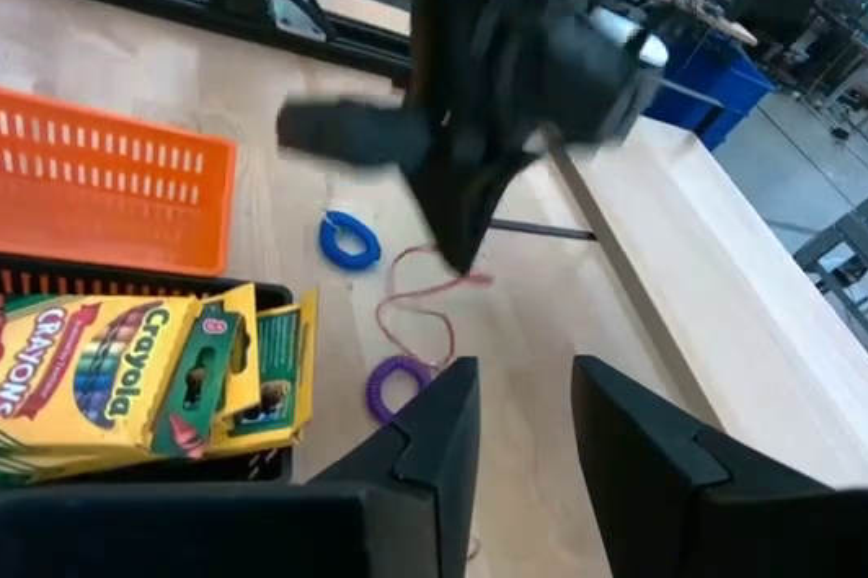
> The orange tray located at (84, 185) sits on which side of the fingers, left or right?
left
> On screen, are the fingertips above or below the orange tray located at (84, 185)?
below
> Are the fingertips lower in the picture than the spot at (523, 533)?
no
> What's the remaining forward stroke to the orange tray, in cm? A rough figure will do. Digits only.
23
